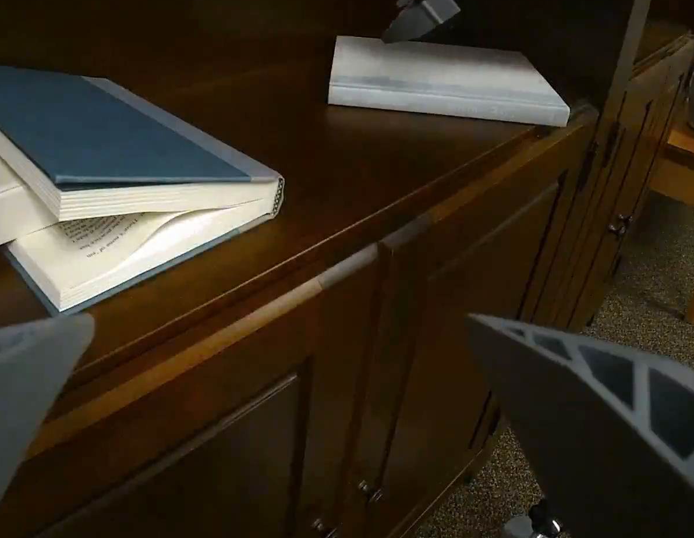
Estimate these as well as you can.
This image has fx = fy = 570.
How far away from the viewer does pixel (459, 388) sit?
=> approx. 72.4 cm
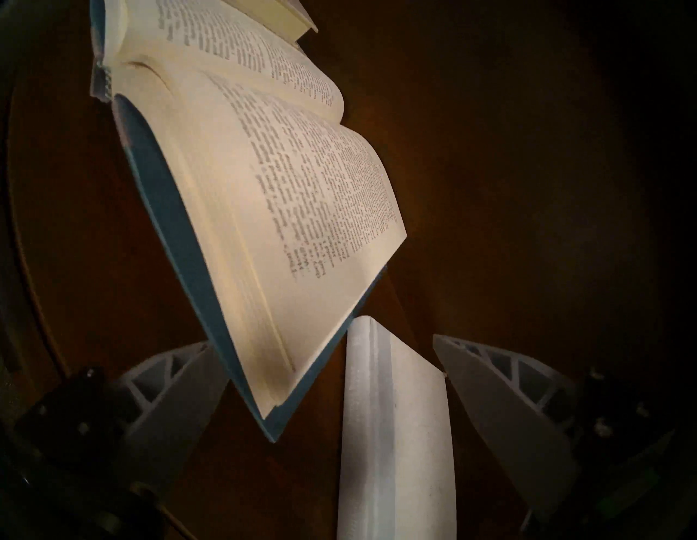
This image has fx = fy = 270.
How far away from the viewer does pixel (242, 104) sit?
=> approx. 10.0 cm
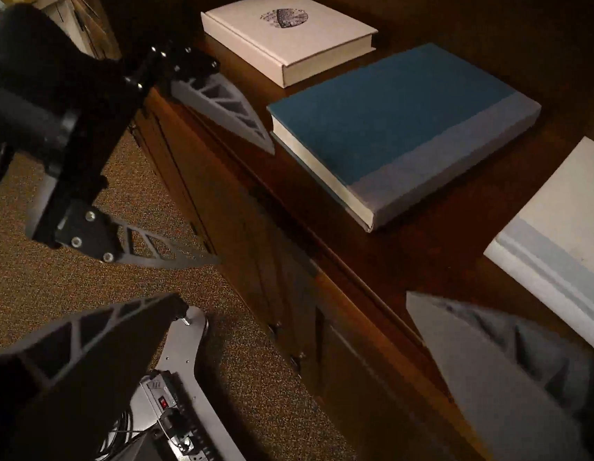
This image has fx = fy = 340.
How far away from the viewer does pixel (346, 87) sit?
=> approx. 34.3 cm
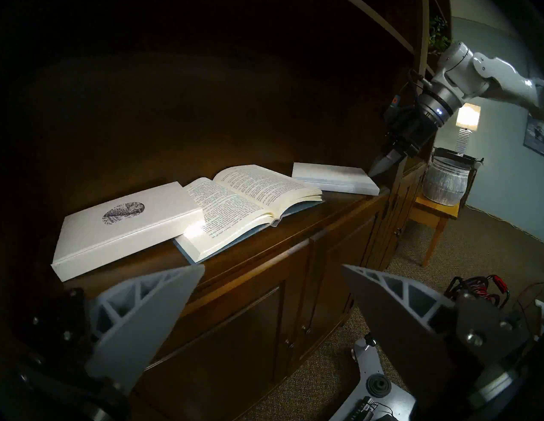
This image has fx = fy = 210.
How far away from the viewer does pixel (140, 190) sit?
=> approx. 42.7 cm
